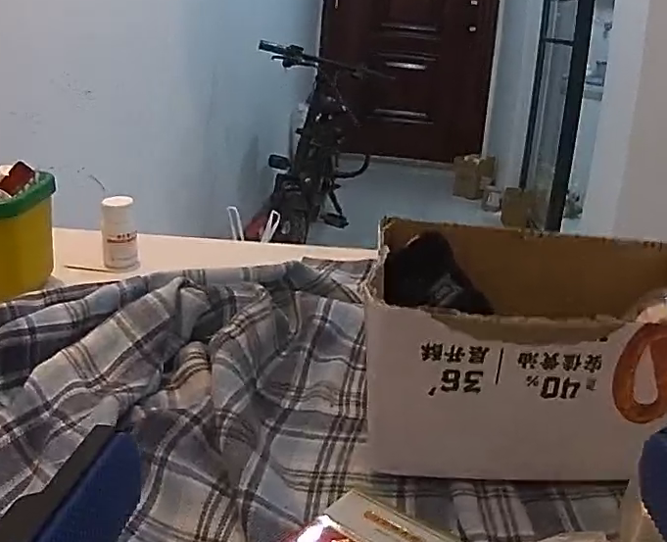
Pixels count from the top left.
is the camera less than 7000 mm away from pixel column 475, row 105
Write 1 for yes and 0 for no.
1
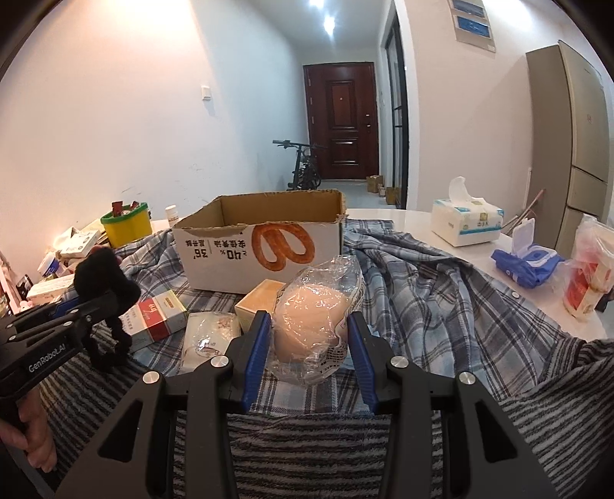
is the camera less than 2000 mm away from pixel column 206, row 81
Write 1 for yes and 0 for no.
1
